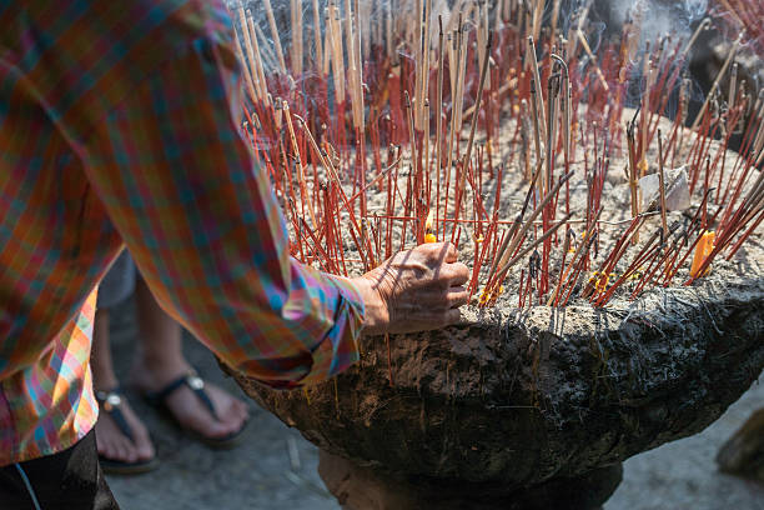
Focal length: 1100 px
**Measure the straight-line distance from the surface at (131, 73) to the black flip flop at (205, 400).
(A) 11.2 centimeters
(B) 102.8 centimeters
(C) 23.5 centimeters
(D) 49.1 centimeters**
B

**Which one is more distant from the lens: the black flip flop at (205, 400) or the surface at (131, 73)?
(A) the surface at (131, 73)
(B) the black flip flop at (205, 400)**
B

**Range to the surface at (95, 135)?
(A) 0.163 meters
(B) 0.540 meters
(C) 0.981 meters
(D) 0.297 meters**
C

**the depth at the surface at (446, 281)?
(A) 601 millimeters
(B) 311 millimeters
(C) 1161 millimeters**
C

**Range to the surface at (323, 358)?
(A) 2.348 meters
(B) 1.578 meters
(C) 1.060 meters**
C

